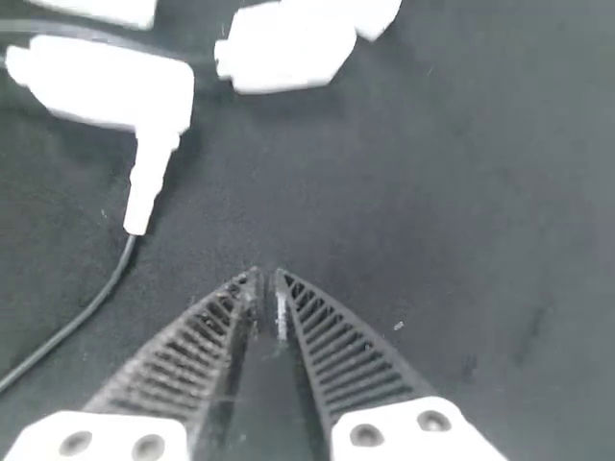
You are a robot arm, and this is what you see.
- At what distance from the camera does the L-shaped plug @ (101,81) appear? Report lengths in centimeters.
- 13.5 cm
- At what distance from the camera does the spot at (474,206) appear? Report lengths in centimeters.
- 22.7 cm
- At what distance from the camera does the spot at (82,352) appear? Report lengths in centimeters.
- 15.0 cm
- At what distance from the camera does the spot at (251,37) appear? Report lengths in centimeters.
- 16.3 cm
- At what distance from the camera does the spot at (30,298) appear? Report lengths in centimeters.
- 14.6 cm
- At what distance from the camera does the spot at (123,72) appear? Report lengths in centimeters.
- 13.7 cm
